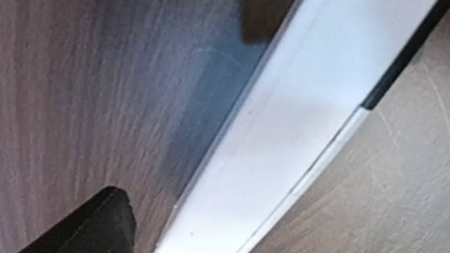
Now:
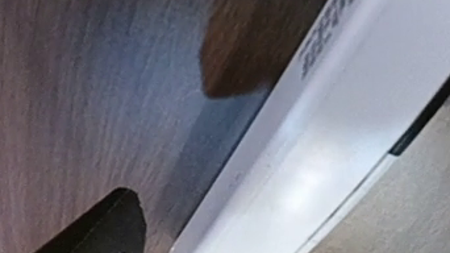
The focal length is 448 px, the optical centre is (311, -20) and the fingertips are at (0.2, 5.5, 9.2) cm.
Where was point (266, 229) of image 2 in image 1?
[250, 179]
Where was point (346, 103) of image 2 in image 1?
[319, 51]
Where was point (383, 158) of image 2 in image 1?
[355, 111]
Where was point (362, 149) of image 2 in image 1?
[335, 101]
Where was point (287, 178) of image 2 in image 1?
[268, 127]
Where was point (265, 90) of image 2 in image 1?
[261, 49]
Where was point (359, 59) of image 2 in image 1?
[329, 9]
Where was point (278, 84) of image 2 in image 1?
[271, 42]
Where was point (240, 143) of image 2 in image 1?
[237, 101]
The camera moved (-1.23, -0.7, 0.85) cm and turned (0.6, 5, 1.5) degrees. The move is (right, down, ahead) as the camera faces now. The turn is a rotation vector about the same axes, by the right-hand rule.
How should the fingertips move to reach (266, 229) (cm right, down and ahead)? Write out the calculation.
In image 1: (250, 179)
Lens distortion: large, but it mostly cancels out here
Without the rotation = (250, 179) rotated by (-0.6, -5, -1.5) degrees = (215, 190)
Parallax in x = 215 − 266 = -51 px
Pixels from centre = 215 − 311 = -96 px
Depth = (focal length × move right − pixels from centre × move ahead) / parallax = (448 × (-1.23) − (-96) × 0.85) / (-51) = (-551.04 − (-81.6)) / (-51) = -469.44 / (-51) = 9.2 cm
Right of the camera ≈ -1.0 cm
Down from the camera ≈ 5.8 cm
From the fingertips = (right, down, depth) − fingertips = (-1.0, 5.8, 9.2) − (0.2, 5.5, 9.2) = (-1.2, 0.3, 0.0) cm
Would the fingertips close on that exact spot? yes
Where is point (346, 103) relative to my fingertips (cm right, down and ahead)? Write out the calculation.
In image 1: (319, 51)
Lens distortion: small
Without the rotation = (319, 51) rotated by (-0.6, -5, -1.5) degrees = (282, 56)
Parallax in x = 282 − 346 = -64 px
Pixels from centre = 282 − 311 = -29 px
Depth = (focal length × move right − pixels from centre × move ahead) / parallax = (448 × (-1.23) − (-29) × 0.85) / (-64) = (-551.04 − (-24.65)) / (-64) = -526.39 / (-64) = 8.2 cm
Right of the camera = (x − centre x) × depth / focal length = (346 − 311) × 8.2 / 448 = 0.6 cm
Down from the camera = (y − centre y) × depth / focal length = (103 − (-20)) × 8.2 / 448 = 2.3 cm
From the fingertips = (right, down, depth) − fingertips = (0.6, 2.3, 8.2) − (0.2, 5.5, 9.2) = (0.4, -3.2, -1.0) cm
Would the fingertips close on that exact spot? no
